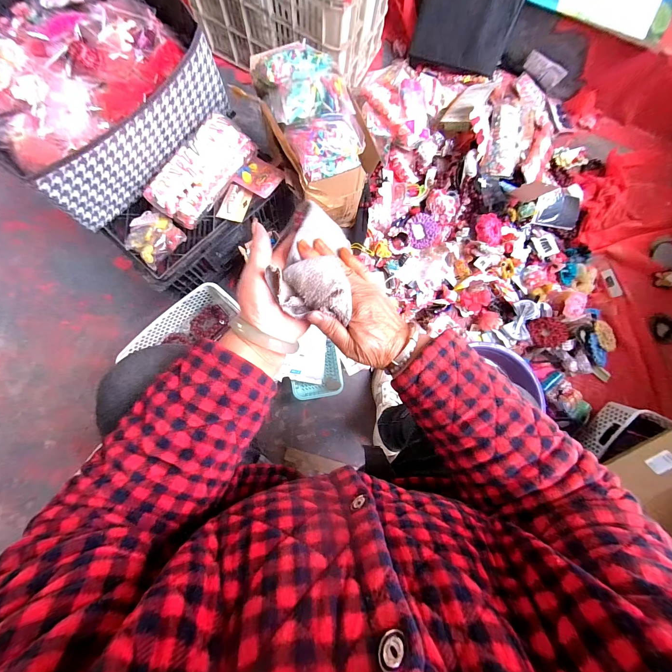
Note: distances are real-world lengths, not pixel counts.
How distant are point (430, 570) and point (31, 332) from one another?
3.427 ft

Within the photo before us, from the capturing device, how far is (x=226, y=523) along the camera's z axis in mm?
224

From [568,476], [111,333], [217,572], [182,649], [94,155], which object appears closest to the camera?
[182,649]

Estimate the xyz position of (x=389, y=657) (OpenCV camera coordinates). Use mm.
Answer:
(26, 155, 138)

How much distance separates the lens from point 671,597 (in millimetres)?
167

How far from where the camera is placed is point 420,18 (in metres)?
0.89

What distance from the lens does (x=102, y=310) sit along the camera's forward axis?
2.578 ft

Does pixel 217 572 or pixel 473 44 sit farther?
pixel 473 44

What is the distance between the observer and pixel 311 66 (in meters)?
0.55

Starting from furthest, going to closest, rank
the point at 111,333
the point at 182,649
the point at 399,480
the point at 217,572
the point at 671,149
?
the point at 671,149 → the point at 111,333 → the point at 399,480 → the point at 217,572 → the point at 182,649

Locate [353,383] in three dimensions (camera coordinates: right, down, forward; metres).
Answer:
(0.049, 0.130, 0.792)

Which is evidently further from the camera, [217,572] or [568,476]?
[568,476]

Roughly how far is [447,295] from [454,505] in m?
0.65

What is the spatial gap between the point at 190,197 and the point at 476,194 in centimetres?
75.3

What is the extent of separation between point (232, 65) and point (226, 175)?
611mm

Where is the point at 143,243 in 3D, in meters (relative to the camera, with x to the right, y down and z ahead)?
(-0.389, -0.186, 0.578)

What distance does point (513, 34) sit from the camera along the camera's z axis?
35.00 inches

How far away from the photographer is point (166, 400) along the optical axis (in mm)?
253

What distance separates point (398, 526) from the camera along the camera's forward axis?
0.729ft

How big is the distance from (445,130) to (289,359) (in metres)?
0.86

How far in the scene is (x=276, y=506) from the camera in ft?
0.76

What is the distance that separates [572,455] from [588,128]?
128.6 centimetres

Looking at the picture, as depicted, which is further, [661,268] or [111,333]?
[661,268]
